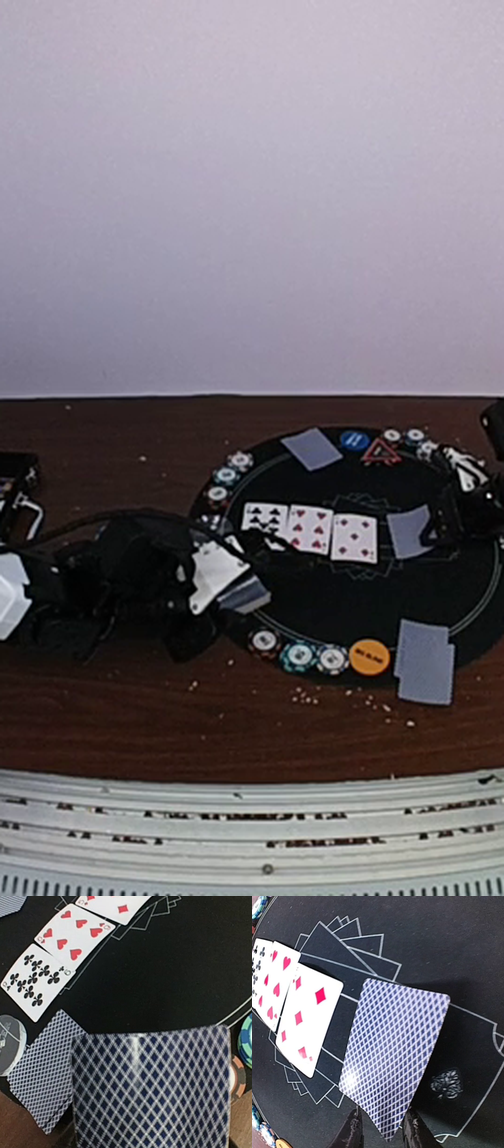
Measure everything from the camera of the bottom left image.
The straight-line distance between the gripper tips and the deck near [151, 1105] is 4 cm.
